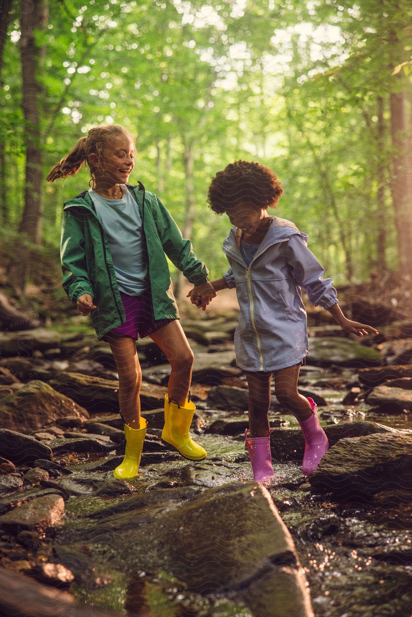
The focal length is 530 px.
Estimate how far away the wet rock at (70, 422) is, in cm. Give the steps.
Edge pixels: (55, 421), (85, 421)
Real size ~ 20.6 cm
Apparent size = 85 - 55 = 30 px
Distance from the camera = focal length * real size / apparent size = 530 * 20.6 / 30 = 363.9 cm
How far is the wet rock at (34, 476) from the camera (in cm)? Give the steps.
Edge pixels: (23, 478), (48, 473)
Real size ~ 12.4 cm
Apparent size = sqrt((48 - 23)**2 + (478 - 473)**2) = 25 px
Distance from the camera = focal length * real size / apparent size = 530 * 12.4 / 25 = 262.9 cm
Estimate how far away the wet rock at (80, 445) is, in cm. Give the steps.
Edge pixels: (49, 447), (114, 444)
Real size ~ 38.0 cm
Apparent size = sqrt((114 - 49)**2 + (447 - 444)**2) = 65 px
Distance from the camera = focal length * real size / apparent size = 530 * 38.0 / 65 = 309.8 cm
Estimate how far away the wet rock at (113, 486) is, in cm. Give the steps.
Edge pixels: (95, 492), (137, 490)
Real size ~ 19.1 cm
Apparent size = sqrt((137 - 95)**2 + (492 - 490)**2) = 42 px
Distance from the camera = focal length * real size / apparent size = 530 * 19.1 / 42 = 241.0 cm
